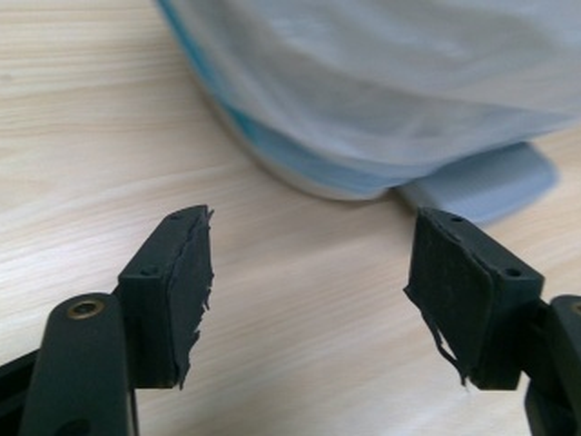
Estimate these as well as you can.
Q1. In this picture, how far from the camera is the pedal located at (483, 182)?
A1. 167 mm from the camera.

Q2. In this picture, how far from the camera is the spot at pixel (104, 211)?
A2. 152 mm from the camera.

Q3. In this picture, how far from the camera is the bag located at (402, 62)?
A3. 110 mm from the camera.

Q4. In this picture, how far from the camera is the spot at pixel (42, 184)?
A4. 152 mm from the camera.

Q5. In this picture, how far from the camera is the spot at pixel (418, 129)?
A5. 131 mm from the camera.

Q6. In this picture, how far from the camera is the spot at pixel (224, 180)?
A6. 174 mm from the camera.

